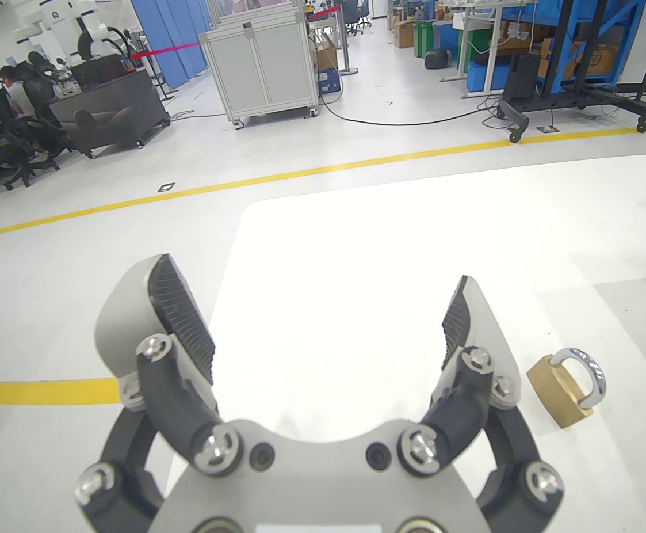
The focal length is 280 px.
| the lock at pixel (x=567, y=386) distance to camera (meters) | 0.18 |
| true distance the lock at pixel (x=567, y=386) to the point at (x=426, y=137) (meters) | 2.31 |
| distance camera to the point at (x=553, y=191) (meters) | 0.37 |
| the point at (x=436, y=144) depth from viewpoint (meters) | 2.01 |
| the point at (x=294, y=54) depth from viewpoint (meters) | 2.48 |
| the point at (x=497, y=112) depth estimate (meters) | 2.15 |
